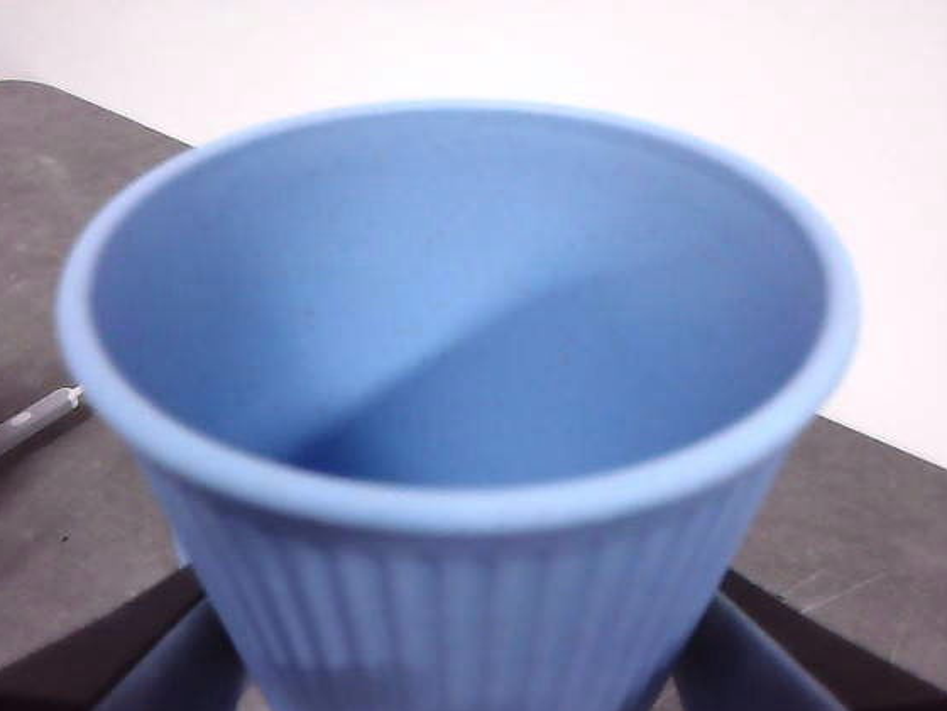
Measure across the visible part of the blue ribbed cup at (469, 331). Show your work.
Real size ≈ 8.0 cm
Endpoints: (340, 111), (667, 667)
Apparent size = sqrt((667 - 340)^2 + (667 - 111)^2) = 645 px
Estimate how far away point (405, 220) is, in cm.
11.2
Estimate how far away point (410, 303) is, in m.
0.12
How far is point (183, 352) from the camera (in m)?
0.09
